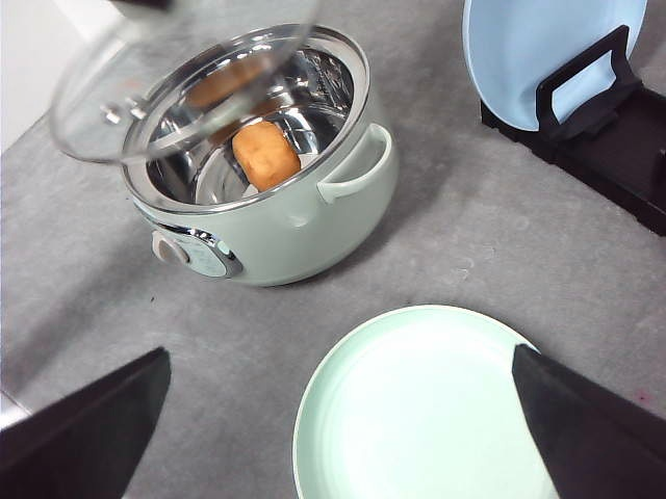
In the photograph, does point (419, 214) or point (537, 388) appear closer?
point (537, 388)

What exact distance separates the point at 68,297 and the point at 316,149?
332 millimetres

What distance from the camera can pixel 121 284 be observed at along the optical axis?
1.743ft

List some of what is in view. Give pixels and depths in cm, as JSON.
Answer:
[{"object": "steamer", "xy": [292, 230], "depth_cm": 38.2}, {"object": "orange-brown potato", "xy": [267, 155], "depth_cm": 43.7}, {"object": "green plate", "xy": [416, 406], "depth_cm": 36.0}]

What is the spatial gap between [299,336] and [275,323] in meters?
0.030

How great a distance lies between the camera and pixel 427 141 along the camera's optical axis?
52.1 cm

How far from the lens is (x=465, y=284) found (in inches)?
16.26

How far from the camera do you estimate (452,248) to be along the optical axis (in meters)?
0.436

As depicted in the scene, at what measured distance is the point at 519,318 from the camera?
0.383m

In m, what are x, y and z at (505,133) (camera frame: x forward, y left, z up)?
(0.491, -0.169, 0.119)

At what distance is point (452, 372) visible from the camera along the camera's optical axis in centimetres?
36.5

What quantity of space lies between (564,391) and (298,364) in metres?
0.345

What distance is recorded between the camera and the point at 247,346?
17.32 inches

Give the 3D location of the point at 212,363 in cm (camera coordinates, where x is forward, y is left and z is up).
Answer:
(44.1, 12.1, -10.8)

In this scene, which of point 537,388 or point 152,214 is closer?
point 537,388

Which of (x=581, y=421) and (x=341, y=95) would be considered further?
(x=341, y=95)

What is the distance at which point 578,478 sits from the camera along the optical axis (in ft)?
0.285

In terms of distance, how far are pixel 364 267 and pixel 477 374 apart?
0.145 m
